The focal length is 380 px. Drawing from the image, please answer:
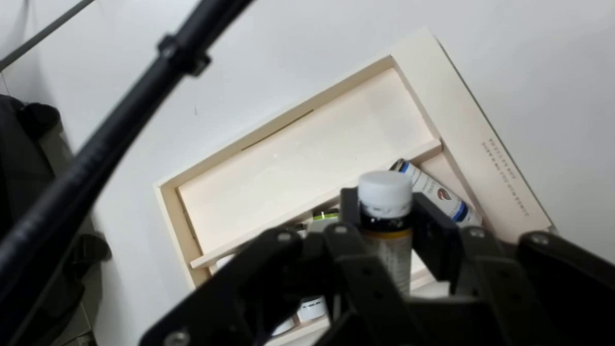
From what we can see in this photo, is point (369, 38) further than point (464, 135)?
Yes

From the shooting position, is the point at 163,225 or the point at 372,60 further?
the point at 163,225

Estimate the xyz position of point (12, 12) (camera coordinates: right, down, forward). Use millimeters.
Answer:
(-360, -196, 474)

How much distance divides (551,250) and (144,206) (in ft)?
1.238

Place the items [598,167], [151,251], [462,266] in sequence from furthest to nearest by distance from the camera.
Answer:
1. [151,251]
2. [598,167]
3. [462,266]

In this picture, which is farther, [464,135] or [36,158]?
[36,158]

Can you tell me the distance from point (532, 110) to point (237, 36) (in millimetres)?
282

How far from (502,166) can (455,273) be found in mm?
192

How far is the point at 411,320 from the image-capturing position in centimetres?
7.7

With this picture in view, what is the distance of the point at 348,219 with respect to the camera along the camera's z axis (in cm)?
13.8

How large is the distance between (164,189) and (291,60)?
17.7 centimetres

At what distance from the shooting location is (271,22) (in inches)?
14.99

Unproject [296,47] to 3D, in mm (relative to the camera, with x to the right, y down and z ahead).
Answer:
(-11, -123, 371)

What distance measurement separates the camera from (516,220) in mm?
277

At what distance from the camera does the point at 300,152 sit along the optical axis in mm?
354

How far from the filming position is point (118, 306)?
0.396 metres

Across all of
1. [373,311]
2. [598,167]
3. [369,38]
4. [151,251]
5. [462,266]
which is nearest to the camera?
[373,311]

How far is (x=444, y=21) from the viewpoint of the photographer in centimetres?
33.1

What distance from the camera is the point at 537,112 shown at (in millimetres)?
301

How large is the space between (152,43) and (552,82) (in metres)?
0.386

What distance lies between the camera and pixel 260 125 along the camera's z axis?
0.352 metres

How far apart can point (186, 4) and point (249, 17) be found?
0.074 m

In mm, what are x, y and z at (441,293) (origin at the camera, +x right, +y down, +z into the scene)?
(109, 98, 308)
